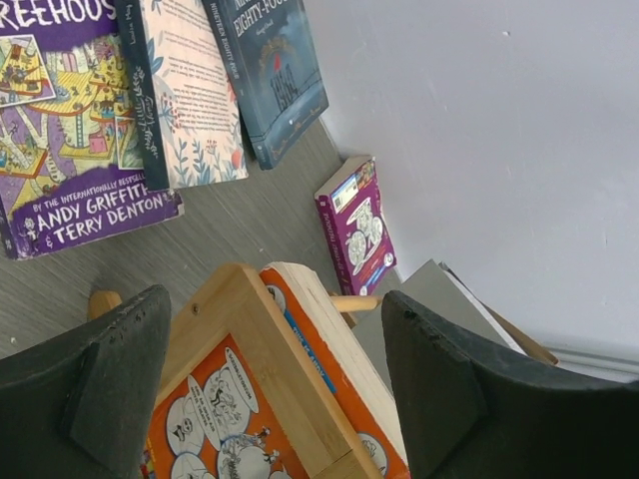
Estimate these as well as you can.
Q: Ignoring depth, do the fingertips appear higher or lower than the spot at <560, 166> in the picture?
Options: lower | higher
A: lower
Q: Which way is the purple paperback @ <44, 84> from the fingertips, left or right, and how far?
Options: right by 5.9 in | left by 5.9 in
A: left by 5.9 in
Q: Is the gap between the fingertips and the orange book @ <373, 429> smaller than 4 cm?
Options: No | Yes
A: No
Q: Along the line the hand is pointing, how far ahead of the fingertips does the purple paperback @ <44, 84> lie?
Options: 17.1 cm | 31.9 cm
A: 17.1 cm
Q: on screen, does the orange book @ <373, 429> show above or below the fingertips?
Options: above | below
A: below
